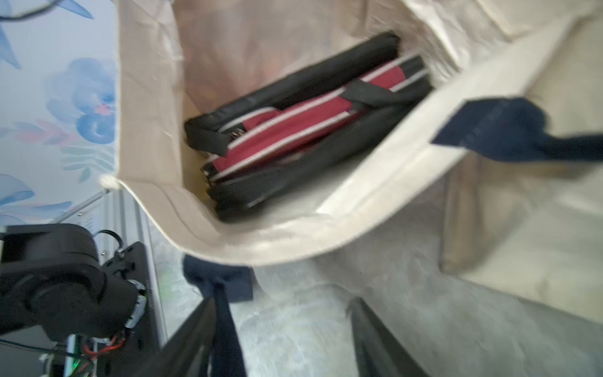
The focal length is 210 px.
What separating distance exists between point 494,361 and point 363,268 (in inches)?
4.76

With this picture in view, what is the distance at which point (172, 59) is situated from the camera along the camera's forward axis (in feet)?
0.531

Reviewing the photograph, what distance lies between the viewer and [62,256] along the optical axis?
181 millimetres

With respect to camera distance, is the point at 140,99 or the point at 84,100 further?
the point at 84,100

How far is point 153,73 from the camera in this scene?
0.479ft

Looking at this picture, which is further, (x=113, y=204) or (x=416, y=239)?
(x=113, y=204)

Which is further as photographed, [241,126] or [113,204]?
[113,204]

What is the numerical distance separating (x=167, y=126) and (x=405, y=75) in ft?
0.675

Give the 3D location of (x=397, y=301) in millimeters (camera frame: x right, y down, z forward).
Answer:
(111, 109, 218)

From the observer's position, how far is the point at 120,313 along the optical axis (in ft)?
0.788

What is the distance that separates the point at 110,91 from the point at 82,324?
39.1cm

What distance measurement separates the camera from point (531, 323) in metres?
0.187

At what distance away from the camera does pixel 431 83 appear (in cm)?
19.4

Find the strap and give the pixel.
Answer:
[228,342]

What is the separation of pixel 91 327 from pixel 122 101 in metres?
0.231

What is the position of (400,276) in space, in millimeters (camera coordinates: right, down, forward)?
(121, 90, 230)

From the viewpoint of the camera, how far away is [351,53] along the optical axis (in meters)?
0.213

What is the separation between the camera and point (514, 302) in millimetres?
197
